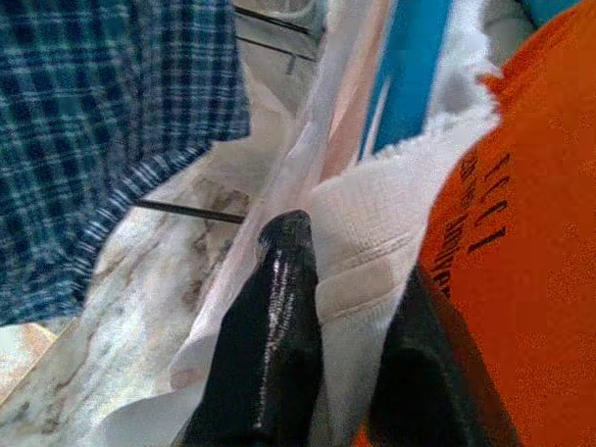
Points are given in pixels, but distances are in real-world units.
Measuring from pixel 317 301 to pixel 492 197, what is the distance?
0.615 feet

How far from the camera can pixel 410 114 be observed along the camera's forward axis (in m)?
0.071

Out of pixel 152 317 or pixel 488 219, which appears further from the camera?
pixel 152 317

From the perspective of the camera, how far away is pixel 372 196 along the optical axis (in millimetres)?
64

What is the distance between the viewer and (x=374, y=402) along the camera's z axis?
0.194ft

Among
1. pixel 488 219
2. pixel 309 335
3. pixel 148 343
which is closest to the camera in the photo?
pixel 309 335

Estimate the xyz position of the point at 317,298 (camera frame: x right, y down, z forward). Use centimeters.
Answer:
(0.3, 1.2, 6.2)

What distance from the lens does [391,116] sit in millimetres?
73

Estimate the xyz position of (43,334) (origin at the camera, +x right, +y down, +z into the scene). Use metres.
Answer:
(-0.442, 0.193, 0.689)

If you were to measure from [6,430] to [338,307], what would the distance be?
2.545 ft

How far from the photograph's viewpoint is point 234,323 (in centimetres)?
6.1

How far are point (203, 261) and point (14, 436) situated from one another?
0.415m

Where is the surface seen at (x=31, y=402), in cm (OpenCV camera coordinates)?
(-42.7, 28.7, 63.9)

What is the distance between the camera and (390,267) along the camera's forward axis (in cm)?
6.0

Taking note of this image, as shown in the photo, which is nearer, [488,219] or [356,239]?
[356,239]

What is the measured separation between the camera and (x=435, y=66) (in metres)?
0.074

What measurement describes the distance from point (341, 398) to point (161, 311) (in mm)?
779

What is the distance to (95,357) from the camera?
69.8cm

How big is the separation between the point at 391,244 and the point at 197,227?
858mm

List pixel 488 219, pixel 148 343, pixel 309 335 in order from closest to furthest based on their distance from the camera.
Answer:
pixel 309 335
pixel 488 219
pixel 148 343

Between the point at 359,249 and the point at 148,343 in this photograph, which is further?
the point at 148,343

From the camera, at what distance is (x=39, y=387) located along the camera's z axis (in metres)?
0.651

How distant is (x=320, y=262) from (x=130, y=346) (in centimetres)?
75.9
